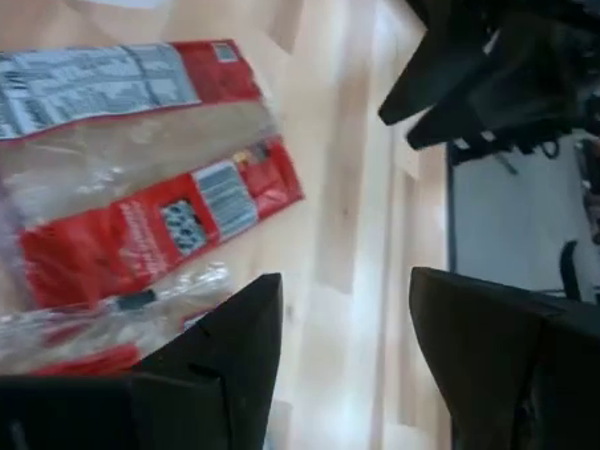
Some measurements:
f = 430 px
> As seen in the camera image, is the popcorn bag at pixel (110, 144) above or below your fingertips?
above
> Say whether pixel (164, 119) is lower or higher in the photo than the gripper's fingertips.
higher
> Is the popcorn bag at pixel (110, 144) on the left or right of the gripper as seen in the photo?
left
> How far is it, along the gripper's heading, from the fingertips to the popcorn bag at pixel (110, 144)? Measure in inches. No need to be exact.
3
